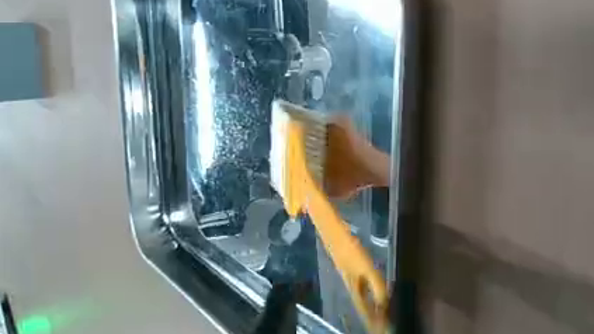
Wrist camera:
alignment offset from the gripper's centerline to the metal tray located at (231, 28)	left: 7.0 cm, up: 8.4 cm
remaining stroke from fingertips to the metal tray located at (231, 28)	14.9 cm
